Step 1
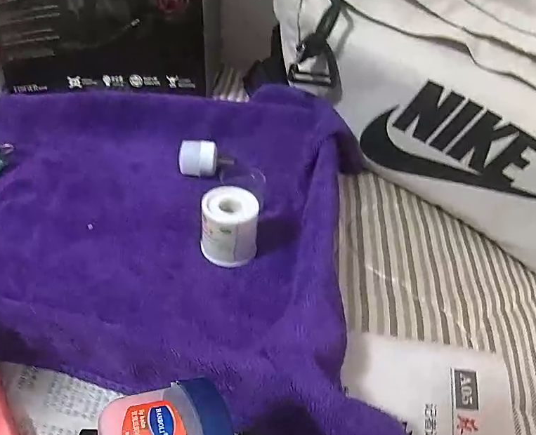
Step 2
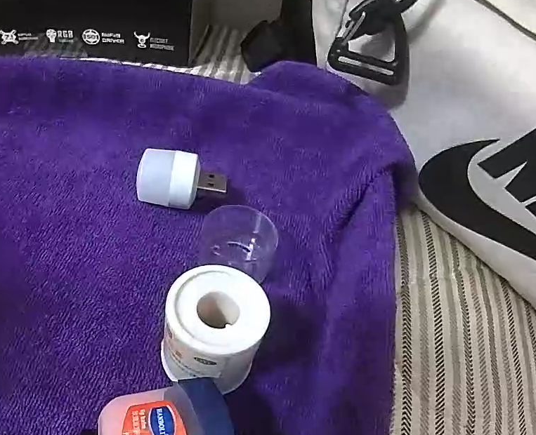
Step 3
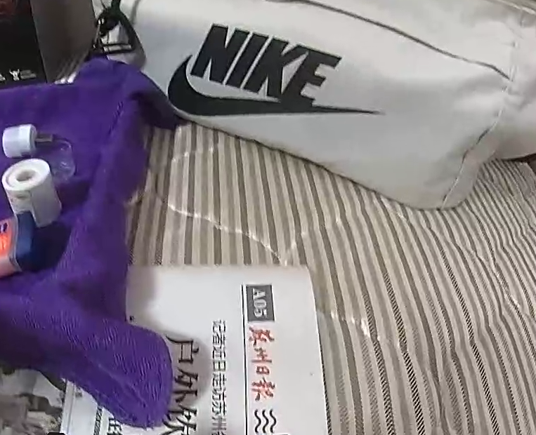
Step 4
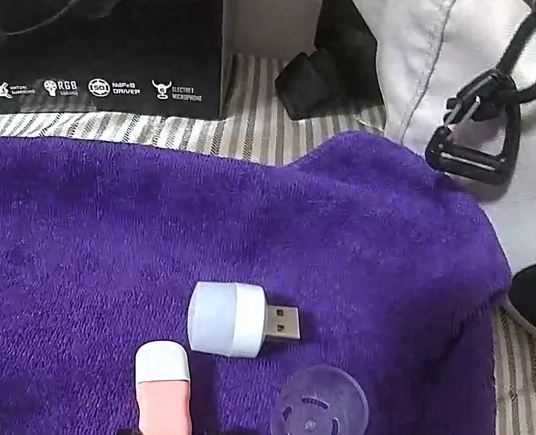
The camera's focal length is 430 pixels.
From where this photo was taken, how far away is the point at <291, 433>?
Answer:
120 mm
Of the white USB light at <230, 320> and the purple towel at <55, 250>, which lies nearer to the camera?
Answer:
the white USB light
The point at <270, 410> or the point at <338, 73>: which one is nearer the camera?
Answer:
the point at <270, 410>
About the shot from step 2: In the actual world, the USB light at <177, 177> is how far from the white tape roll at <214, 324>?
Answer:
65 mm
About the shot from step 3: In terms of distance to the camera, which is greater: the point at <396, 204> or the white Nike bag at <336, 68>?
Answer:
the point at <396, 204>
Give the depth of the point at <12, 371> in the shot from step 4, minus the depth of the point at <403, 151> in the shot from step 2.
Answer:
-53 mm
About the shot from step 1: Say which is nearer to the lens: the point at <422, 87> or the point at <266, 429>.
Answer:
the point at <266, 429>
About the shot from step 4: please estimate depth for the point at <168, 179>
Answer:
151 mm
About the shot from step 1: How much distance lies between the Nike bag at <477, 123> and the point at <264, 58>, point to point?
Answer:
275 mm
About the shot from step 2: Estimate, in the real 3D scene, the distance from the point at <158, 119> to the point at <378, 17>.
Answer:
107 mm
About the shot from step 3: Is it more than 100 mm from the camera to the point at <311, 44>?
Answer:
yes
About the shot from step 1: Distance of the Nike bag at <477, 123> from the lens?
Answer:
237 mm
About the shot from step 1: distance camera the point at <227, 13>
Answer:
425 mm
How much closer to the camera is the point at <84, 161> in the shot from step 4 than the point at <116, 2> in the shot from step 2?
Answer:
86 mm
